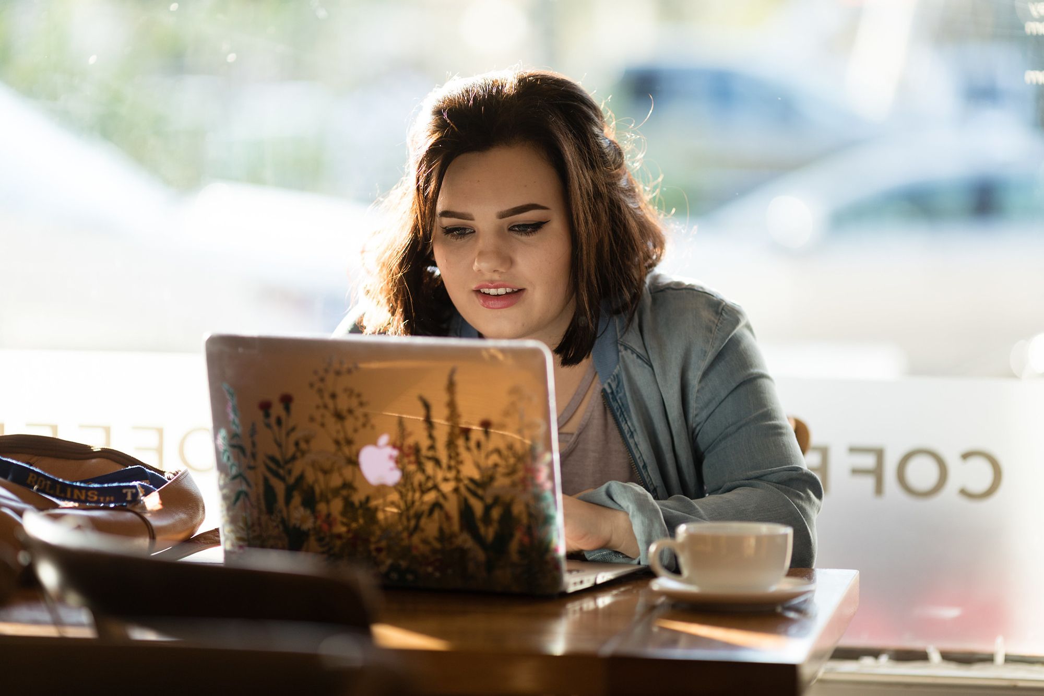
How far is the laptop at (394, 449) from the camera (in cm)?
244.5
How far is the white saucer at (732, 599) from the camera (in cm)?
242.6
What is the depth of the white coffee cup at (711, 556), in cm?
244.0
